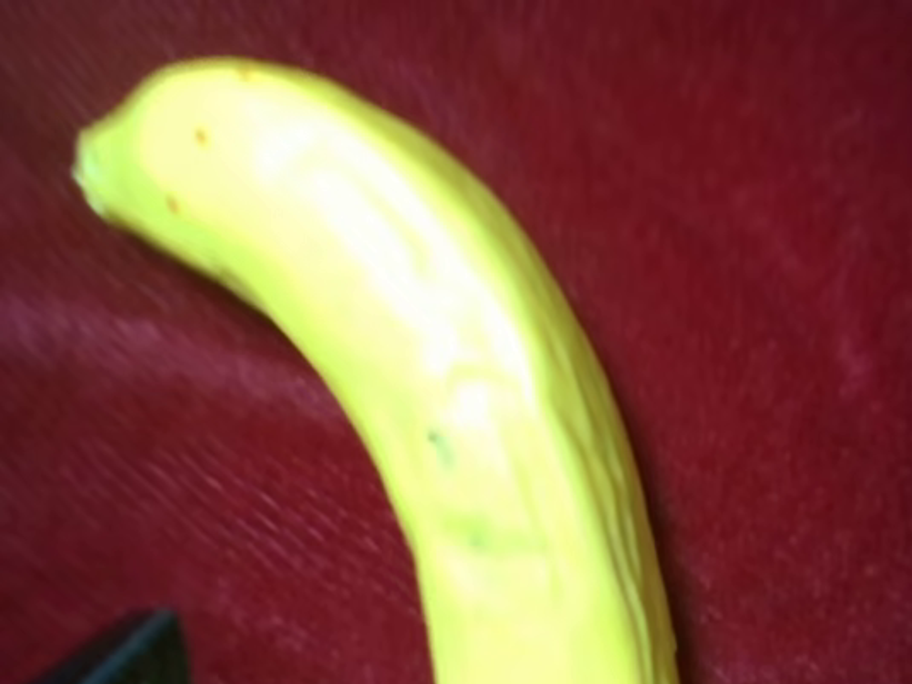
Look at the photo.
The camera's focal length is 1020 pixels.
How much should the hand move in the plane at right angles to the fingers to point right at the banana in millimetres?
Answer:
left by 43; up by 50
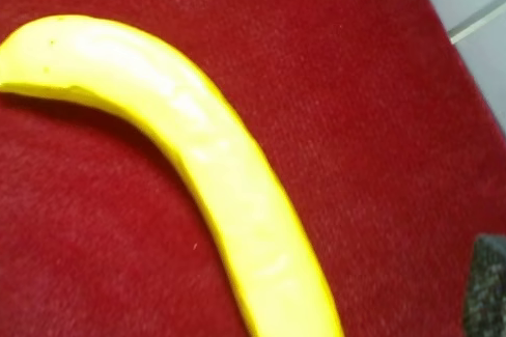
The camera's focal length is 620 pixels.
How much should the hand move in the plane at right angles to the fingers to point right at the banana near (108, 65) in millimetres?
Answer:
left by 40; up by 9
